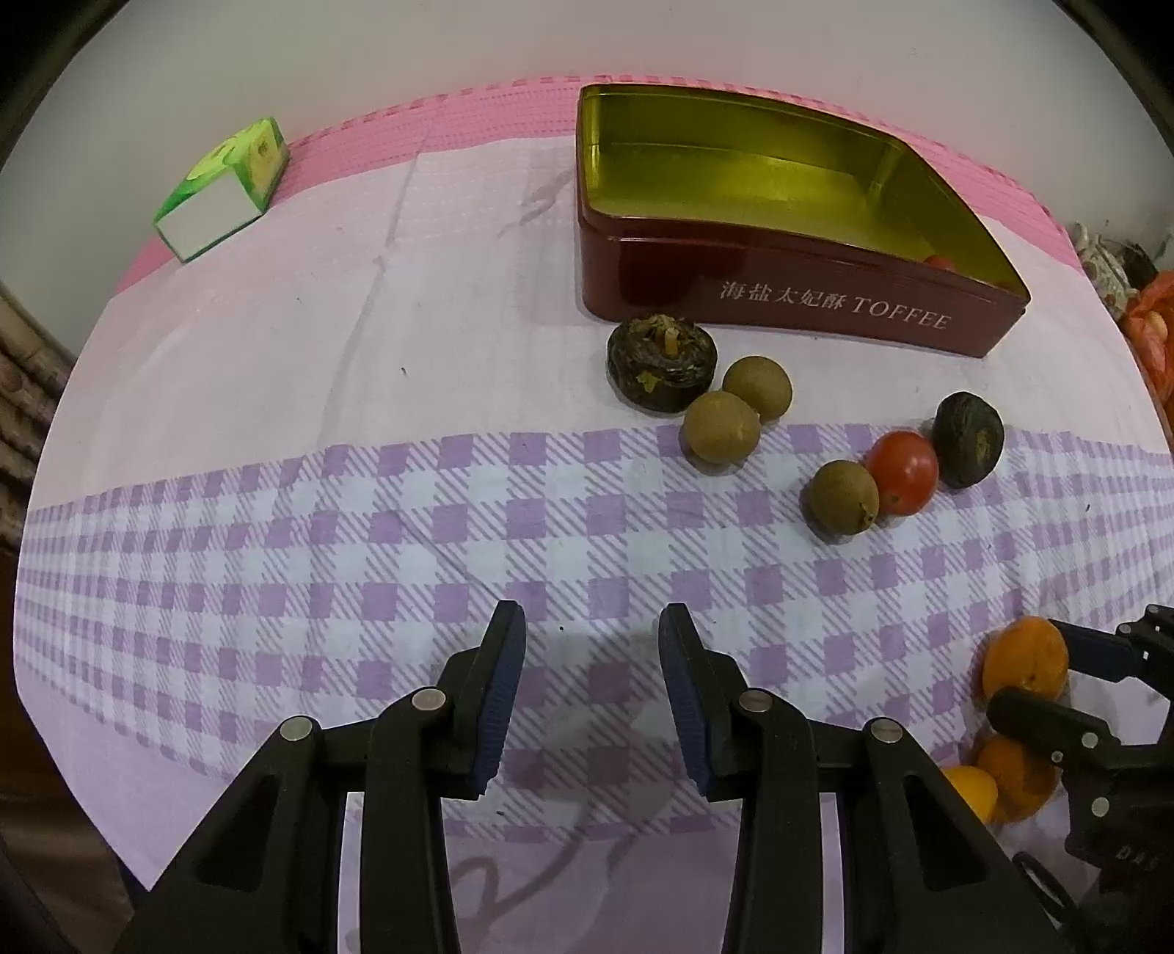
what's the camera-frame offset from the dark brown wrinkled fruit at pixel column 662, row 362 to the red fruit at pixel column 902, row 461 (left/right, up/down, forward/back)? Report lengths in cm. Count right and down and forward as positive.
8.1, 3.3, -2.1

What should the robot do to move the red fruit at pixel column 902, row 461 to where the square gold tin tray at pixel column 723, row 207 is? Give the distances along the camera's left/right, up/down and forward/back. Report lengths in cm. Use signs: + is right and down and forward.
-2.9, -15.1, 8.1

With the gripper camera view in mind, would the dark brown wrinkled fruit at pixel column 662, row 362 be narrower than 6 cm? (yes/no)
Yes.

